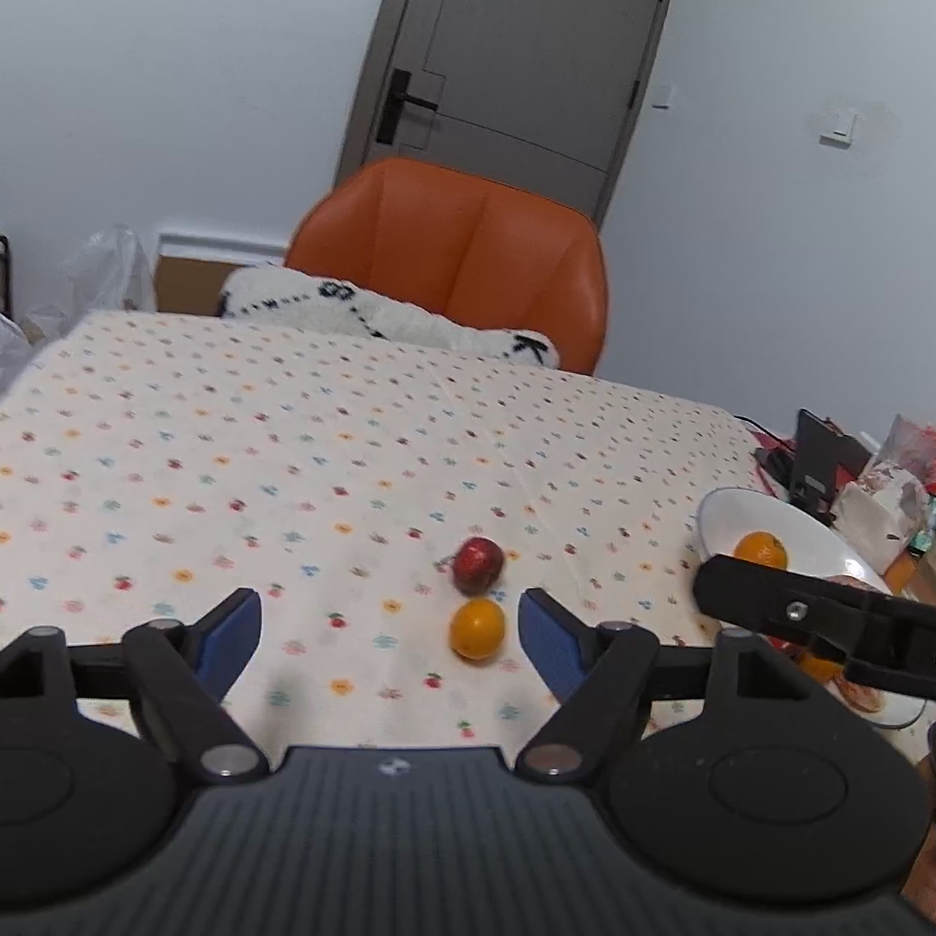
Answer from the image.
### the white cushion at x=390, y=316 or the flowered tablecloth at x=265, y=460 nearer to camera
Looks like the flowered tablecloth.

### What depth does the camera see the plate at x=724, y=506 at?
Approximately 32.0 centimetres.

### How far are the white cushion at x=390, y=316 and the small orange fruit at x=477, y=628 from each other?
They're about 59.4 centimetres apart.

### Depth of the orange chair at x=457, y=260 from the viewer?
Depth: 81.5 centimetres.

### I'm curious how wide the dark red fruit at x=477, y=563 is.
Roughly 2.3 centimetres.

